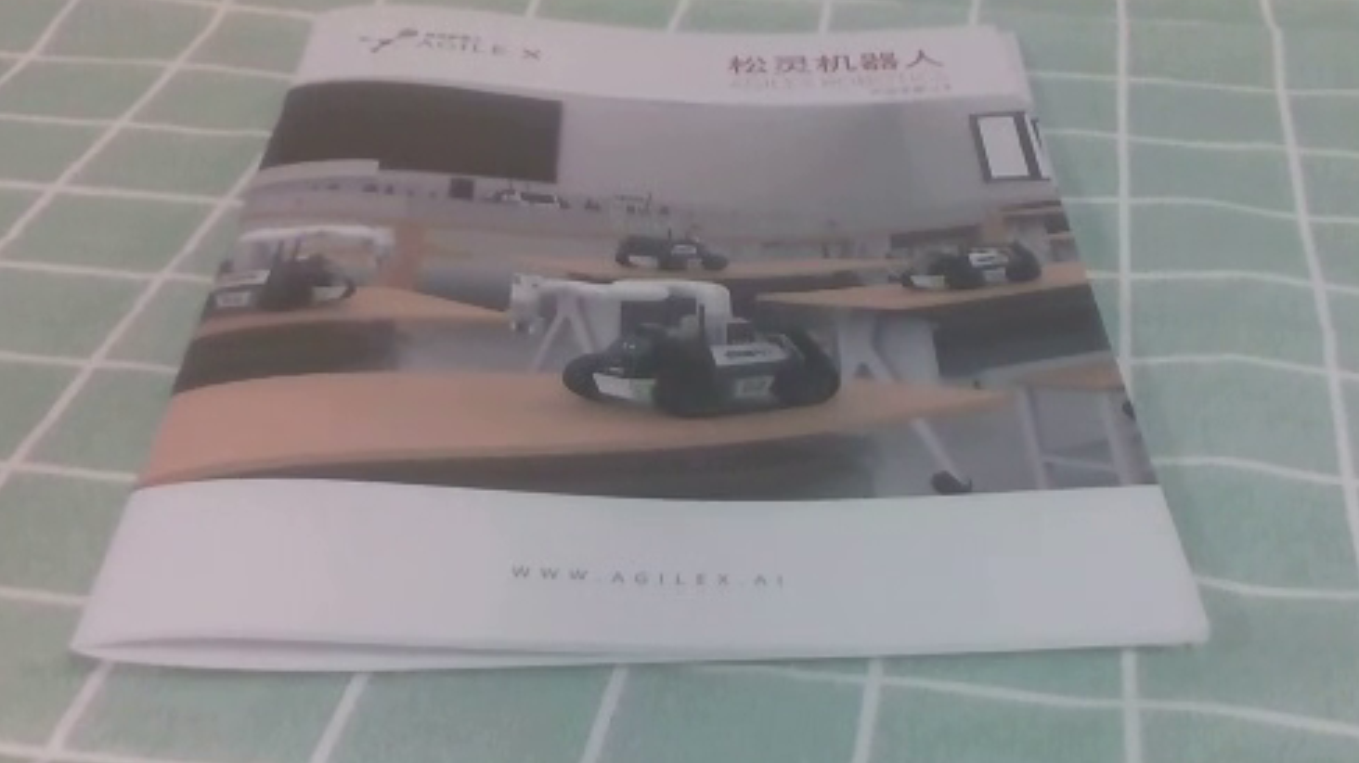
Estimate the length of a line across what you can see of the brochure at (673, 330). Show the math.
Physical size ≈ 21.6 cm
Endpoints: (192, 342), (1105, 321)
Size in the image = sqrt((1105 - 192)^2 + (342 - 321)^2) = 913 px
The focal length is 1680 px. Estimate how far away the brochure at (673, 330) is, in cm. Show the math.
Distance from the camera = focal length * physical size / size in the image = 1680 * 21.6 / 913 = 39.7 cm
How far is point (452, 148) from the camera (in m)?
0.472
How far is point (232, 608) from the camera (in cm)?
32.5
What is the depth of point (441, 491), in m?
0.355
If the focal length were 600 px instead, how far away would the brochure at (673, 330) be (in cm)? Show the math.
Distance from the camera = focal length * physical size / size in the image = 600 * 21.6 / 913 = 14.2 cm
